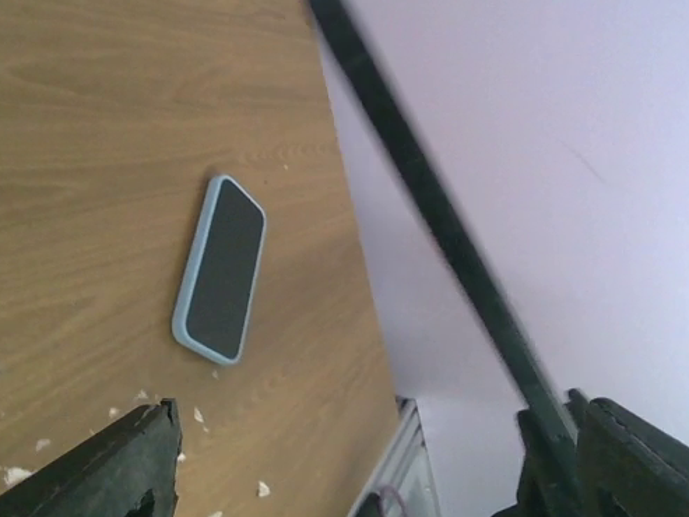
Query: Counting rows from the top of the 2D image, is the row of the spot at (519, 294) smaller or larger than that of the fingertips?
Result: smaller
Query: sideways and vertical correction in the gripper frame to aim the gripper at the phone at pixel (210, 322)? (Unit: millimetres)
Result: left by 125 millimetres, then down by 170 millimetres
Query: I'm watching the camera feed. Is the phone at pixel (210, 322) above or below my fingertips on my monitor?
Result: above
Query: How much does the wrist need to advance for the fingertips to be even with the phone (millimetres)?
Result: 283 millimetres
